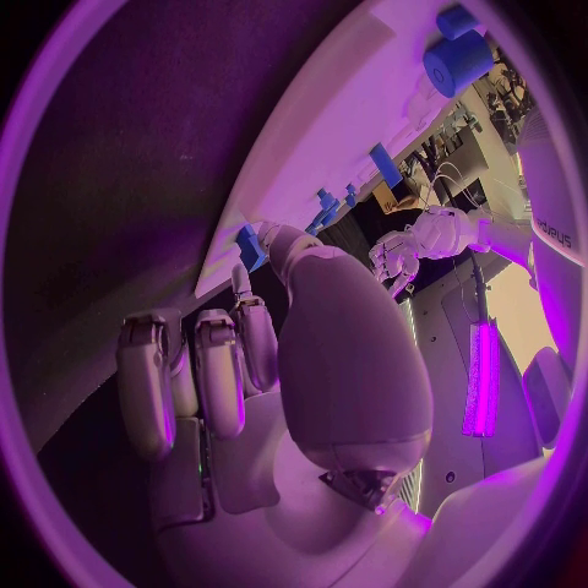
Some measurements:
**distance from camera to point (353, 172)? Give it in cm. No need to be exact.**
16cm

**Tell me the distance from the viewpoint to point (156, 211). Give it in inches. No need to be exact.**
2in

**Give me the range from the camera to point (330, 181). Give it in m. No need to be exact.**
0.14m

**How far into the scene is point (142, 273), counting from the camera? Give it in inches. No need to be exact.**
3in

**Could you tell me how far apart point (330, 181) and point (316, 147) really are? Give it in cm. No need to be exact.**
7cm

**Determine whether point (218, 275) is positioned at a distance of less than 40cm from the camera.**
yes

